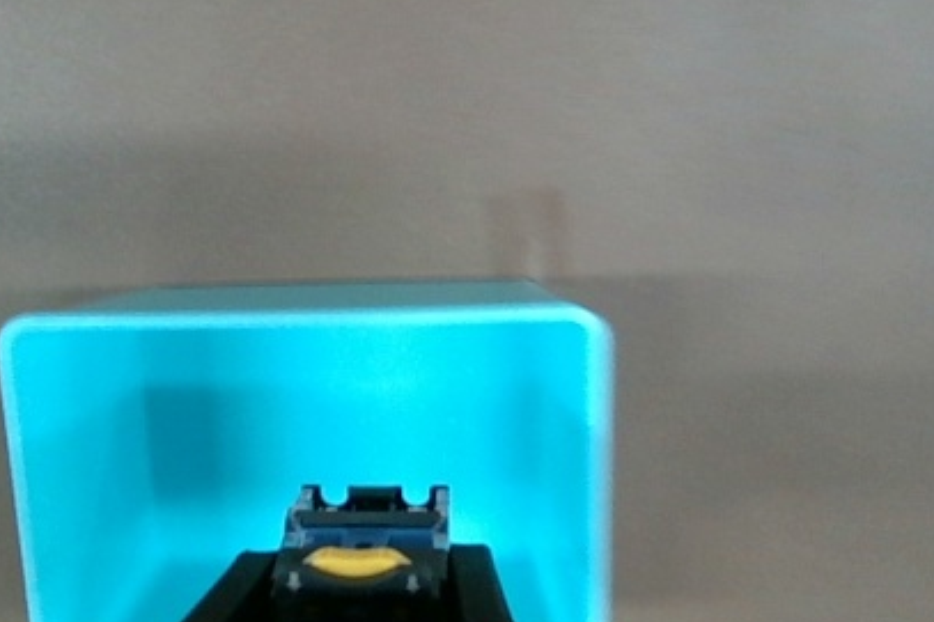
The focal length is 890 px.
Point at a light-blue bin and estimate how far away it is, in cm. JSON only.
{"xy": [173, 411], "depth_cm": 29.8}
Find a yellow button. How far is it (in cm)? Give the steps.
Position in the image: (336, 561)
Edges: (306, 563), (409, 563)
Apparent span = 409 - 306 = 103 px
True span ~ 1.6 cm
Depth = focal length * true span / apparent span = 890 * 1.6 / 103 = 13.8 cm
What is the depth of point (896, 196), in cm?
27.9
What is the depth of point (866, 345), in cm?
28.8
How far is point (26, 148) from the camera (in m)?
0.28
